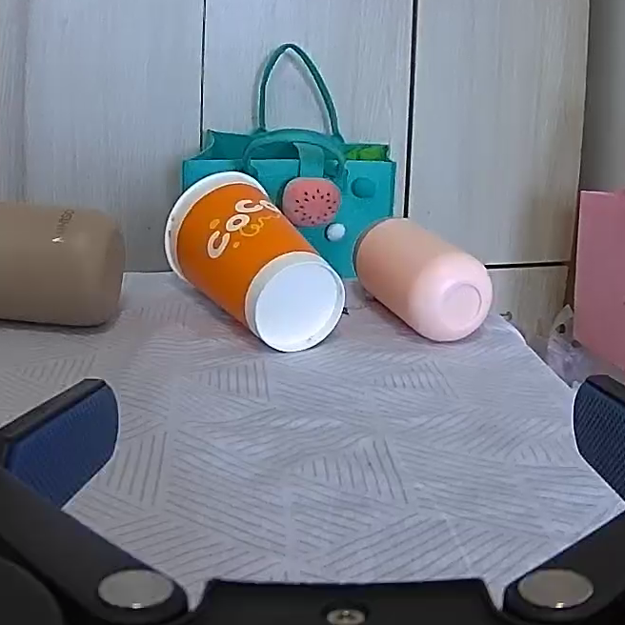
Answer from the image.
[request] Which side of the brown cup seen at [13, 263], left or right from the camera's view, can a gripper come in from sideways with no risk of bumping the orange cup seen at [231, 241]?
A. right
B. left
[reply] B
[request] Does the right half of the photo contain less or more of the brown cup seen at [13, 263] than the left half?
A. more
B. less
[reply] B
